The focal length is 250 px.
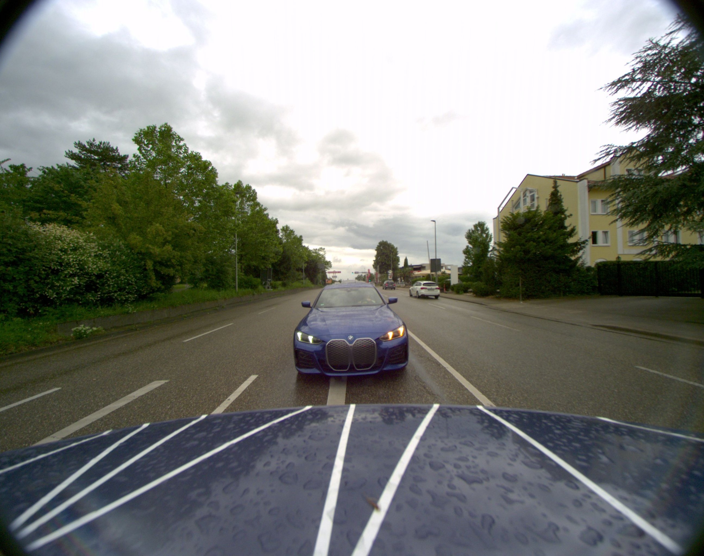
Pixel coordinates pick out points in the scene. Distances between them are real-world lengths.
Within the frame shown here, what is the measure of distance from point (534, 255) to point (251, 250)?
81.0 ft

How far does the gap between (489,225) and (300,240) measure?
110 feet

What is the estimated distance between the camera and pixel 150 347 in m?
7.05

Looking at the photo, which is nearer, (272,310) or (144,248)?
(144,248)

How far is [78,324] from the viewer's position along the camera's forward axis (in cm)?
796

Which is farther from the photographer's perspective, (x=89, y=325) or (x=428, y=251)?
(x=428, y=251)

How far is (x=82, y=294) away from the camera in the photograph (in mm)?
9044

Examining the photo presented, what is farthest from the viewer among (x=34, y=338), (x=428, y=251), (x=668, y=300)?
(x=428, y=251)

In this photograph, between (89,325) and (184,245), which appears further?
(184,245)

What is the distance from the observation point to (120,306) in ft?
34.0

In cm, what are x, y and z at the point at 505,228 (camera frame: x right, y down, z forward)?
(974, -336, 1583)

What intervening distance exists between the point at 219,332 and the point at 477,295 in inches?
737

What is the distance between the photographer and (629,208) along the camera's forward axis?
9144 millimetres

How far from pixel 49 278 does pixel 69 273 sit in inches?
22.2

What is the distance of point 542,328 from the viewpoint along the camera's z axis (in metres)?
8.31

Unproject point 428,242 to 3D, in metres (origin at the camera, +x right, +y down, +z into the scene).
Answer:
(10.58, -5.44, 34.94)

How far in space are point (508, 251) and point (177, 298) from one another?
20.4 m

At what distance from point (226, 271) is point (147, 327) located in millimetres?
8390

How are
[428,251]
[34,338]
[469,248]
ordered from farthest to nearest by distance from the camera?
[469,248] → [428,251] → [34,338]

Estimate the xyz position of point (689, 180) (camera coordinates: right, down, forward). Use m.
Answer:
(11.08, -3.31, 8.15)

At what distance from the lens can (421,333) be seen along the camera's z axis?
742cm

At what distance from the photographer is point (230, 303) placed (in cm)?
1801

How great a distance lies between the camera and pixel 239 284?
2173 centimetres
